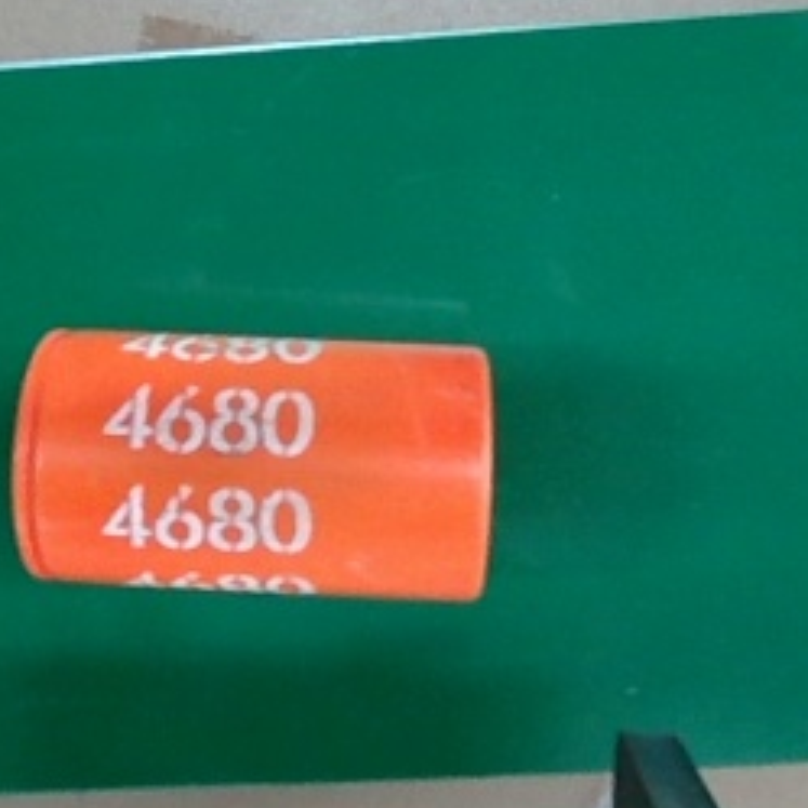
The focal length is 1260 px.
**Question:** Width of the orange cylinder at (183, 462) greater than 0.06m? (Y/N)
**Answer:** N

**Question:** Tell me how long the orange cylinder at (183, 462) is, end to end.
**Answer:** 0.078m

**Question:** please estimate depth for the orange cylinder at (183, 462)
**Answer:** 0.205m

